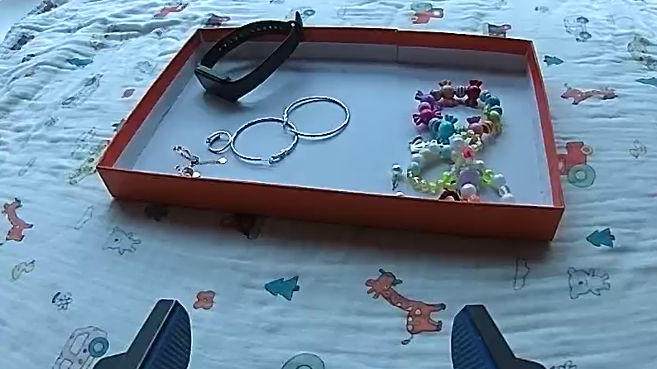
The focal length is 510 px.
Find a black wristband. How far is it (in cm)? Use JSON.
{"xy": [221, 86], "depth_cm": 39.5}
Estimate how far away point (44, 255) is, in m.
0.311
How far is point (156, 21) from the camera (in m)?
0.532
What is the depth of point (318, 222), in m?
0.311
